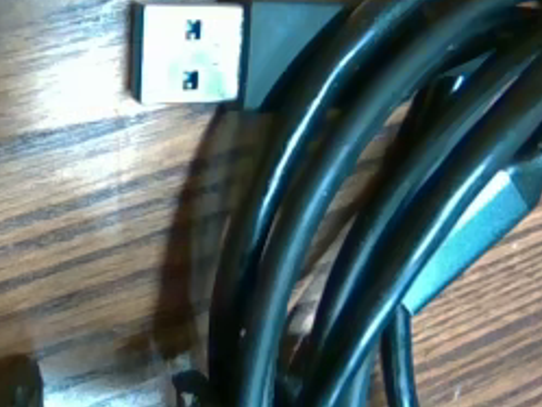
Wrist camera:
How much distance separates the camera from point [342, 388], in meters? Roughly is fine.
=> 0.10 m
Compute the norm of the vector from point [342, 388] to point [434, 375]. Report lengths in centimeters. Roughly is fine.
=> 4 cm
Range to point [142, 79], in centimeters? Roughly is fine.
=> 9 cm
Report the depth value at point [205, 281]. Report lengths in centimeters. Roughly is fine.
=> 10 cm
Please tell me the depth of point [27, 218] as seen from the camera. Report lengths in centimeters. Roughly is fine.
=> 9 cm
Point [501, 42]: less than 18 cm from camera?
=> yes
